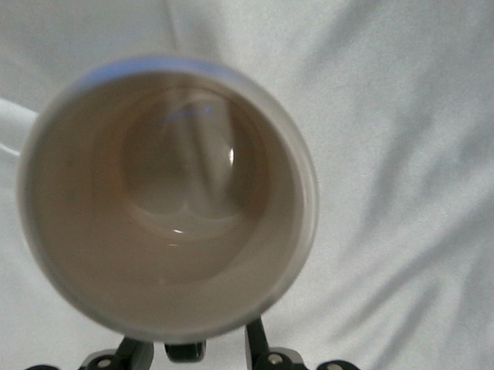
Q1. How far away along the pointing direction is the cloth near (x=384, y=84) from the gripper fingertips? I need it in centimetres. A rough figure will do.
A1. 3 centimetres

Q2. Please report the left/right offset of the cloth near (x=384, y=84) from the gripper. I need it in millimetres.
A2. Right: 101 millimetres

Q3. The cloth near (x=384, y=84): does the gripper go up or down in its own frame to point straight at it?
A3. Up

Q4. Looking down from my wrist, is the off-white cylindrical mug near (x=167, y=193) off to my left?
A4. Yes

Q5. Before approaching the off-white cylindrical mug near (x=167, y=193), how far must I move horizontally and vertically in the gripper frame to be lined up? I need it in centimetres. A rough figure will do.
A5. Left: 2 centimetres, up: 7 centimetres

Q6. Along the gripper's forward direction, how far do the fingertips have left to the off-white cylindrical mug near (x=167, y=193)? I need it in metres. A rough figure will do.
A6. 0.03 metres

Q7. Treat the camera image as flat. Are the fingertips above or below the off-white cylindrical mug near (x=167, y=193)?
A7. Below

